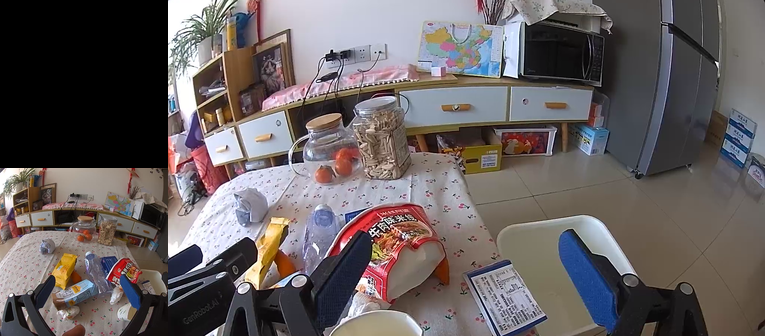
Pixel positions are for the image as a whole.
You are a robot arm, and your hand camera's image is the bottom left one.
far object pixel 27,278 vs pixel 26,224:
pixel 26,224
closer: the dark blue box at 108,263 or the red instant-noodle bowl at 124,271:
the red instant-noodle bowl
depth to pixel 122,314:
13.9 centimeters
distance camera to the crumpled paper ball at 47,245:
31.2 centimeters
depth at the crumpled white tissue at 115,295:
19.1 centimeters
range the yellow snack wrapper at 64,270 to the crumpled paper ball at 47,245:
14.6 centimeters
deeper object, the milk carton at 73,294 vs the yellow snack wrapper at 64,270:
the yellow snack wrapper
